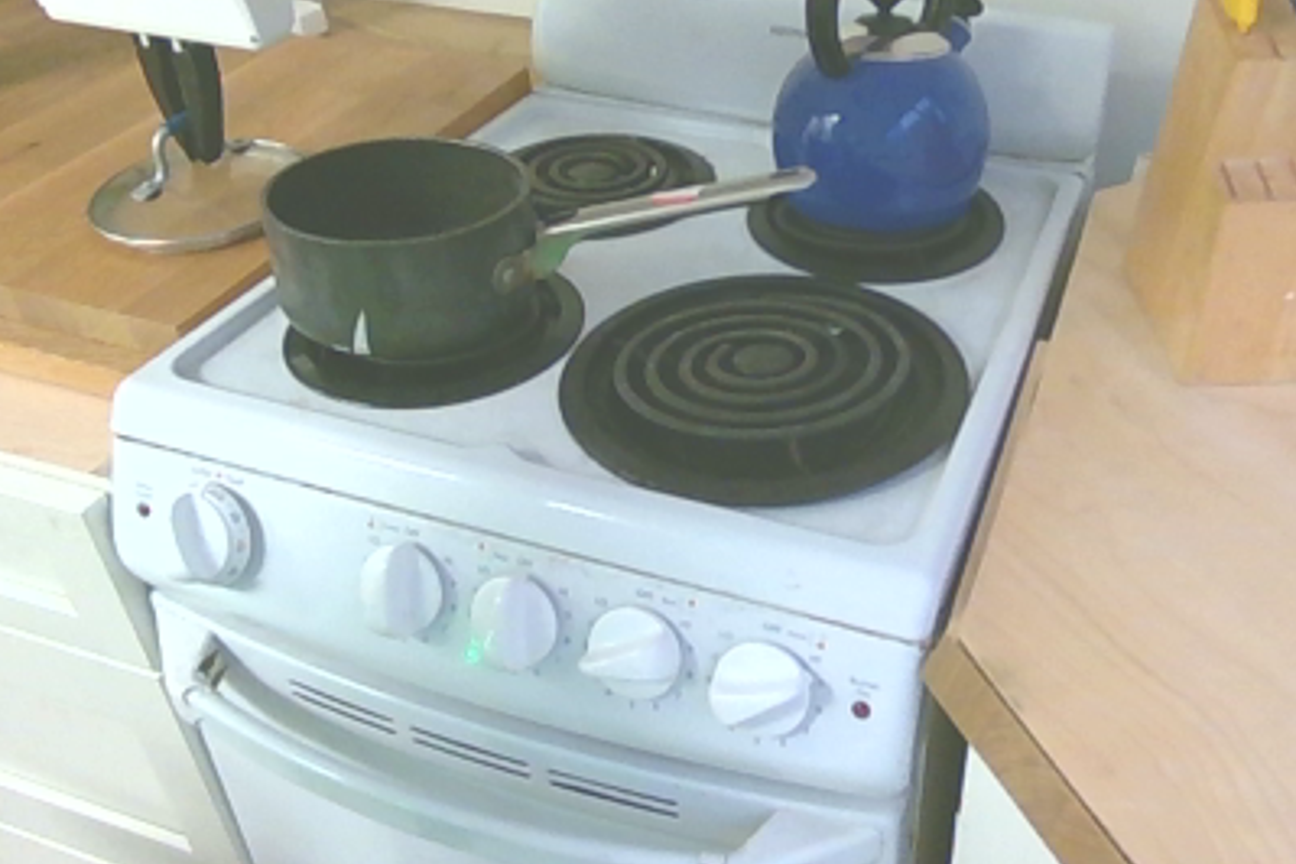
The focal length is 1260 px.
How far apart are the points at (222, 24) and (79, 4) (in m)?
0.13
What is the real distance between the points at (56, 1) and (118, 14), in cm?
5.6
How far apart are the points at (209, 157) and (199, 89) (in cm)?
5.3
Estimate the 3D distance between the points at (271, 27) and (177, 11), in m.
0.07
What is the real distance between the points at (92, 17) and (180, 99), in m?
0.07
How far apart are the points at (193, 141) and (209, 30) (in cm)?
10.4
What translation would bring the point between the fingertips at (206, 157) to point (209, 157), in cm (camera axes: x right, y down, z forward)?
0.7, 0.2, -1.1
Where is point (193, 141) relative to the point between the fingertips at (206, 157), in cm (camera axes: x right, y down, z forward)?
-0.1, -0.8, -1.9
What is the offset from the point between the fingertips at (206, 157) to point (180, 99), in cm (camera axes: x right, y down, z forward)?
-0.2, -3.5, -3.7
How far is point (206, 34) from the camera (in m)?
0.82
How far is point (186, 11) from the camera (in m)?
0.82
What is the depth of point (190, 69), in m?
0.86
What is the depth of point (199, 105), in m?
0.88
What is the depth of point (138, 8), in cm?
83.5
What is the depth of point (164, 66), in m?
0.87
